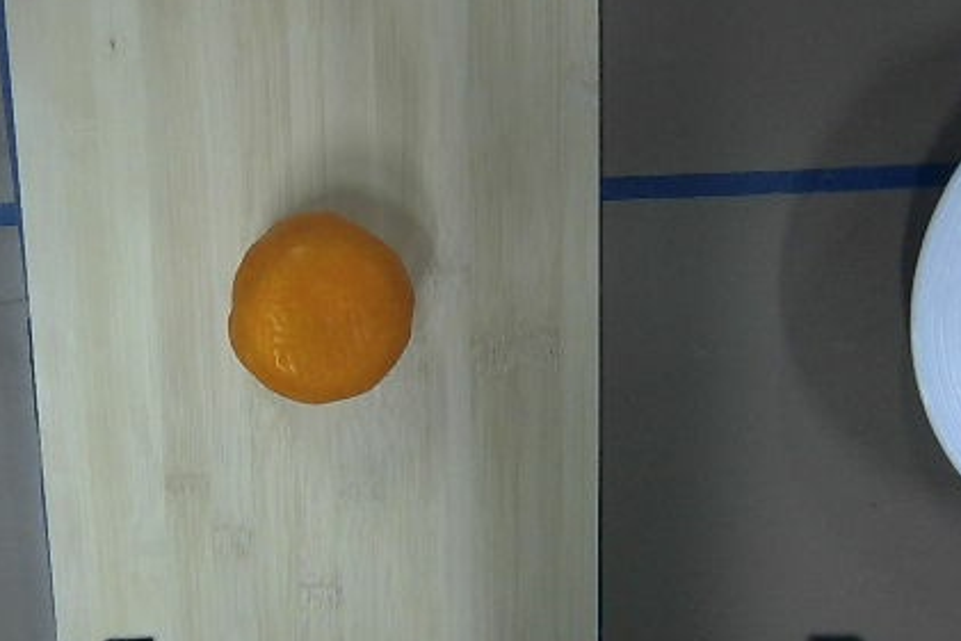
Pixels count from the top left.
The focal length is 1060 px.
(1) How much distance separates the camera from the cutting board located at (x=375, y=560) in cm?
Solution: 47.1
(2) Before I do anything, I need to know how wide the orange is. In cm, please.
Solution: 6.9
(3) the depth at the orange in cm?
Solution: 38.3
